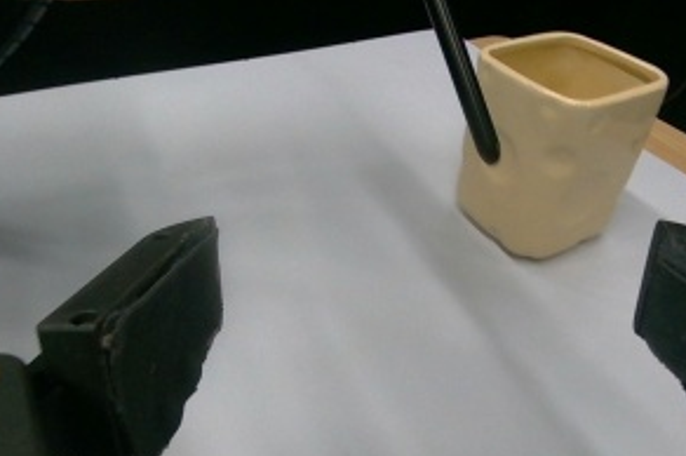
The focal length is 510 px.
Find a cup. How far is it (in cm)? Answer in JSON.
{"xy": [560, 142], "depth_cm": 25.3}
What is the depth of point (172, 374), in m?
0.079
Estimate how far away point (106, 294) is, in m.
0.070
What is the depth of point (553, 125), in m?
0.250
